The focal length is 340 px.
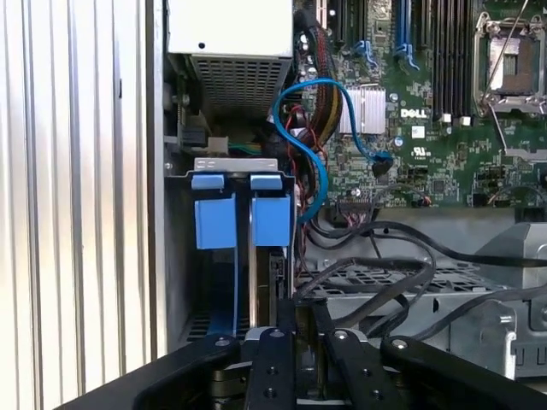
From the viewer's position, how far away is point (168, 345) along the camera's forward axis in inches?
6.92

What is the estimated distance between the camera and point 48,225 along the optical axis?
0.31 meters

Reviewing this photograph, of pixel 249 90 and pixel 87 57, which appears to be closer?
pixel 249 90

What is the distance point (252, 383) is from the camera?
0.263 ft

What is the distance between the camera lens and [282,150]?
0.832 feet

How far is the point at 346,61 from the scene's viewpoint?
318 mm

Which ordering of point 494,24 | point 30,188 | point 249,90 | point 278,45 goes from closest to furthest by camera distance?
point 278,45 < point 249,90 < point 30,188 < point 494,24

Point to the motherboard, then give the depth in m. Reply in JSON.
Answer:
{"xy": [444, 127], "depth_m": 0.332}

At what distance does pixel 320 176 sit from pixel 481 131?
226mm

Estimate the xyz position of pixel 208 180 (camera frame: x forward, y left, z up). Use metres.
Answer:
(0.174, 0.033, 0.015)

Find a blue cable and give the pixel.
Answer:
[320,171]

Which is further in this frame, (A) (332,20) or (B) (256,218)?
(A) (332,20)

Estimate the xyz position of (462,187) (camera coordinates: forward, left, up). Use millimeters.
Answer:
(340, -192, 22)

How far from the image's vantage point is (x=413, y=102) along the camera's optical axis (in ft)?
1.07

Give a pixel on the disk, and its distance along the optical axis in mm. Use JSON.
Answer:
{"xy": [271, 220], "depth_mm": 182}

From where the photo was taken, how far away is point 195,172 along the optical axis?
0.588 feet

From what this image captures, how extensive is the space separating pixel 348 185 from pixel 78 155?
0.833 feet

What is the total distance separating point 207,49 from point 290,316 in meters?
0.13

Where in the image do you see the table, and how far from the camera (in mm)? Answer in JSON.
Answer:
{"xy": [77, 170], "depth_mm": 311}

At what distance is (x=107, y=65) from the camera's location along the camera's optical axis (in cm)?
31.1

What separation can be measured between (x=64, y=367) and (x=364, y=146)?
0.35m
